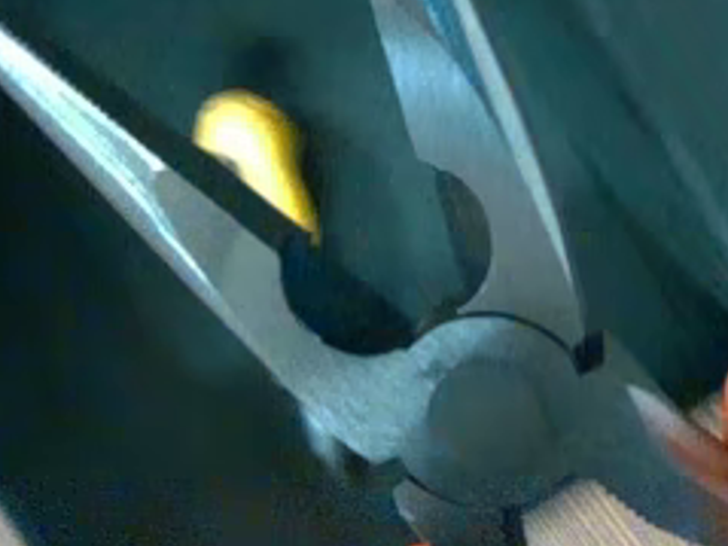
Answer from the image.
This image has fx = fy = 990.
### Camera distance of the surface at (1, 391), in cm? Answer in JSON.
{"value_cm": 27.4}

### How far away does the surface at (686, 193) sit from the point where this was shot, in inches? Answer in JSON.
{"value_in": 9.1}

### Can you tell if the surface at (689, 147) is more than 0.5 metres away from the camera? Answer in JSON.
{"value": false}

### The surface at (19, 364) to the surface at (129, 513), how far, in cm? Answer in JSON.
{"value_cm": 5.4}

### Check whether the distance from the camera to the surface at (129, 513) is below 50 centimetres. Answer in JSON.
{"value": true}

